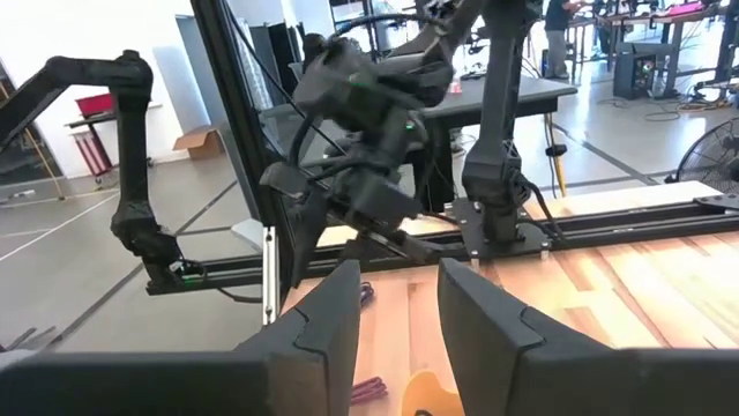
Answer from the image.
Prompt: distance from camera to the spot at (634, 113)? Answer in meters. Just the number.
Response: 3.754

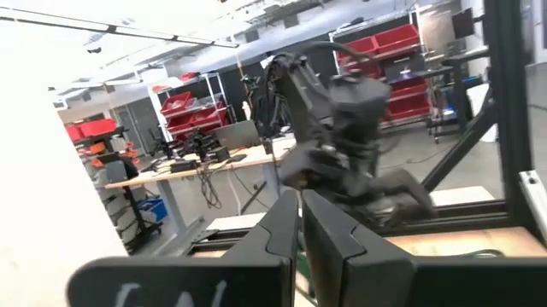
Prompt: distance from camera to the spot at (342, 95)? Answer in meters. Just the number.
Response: 0.324

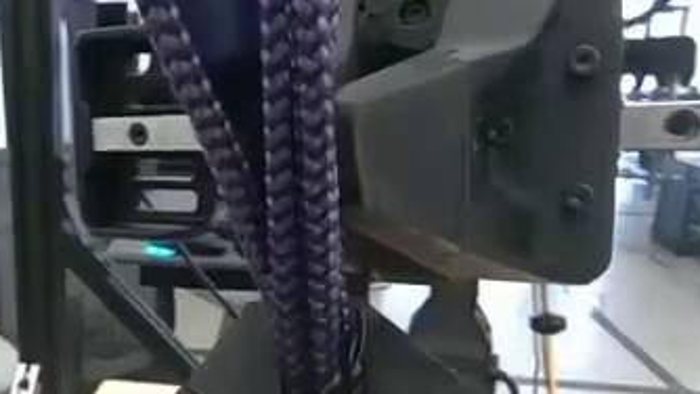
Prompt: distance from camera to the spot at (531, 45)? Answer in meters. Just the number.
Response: 0.130

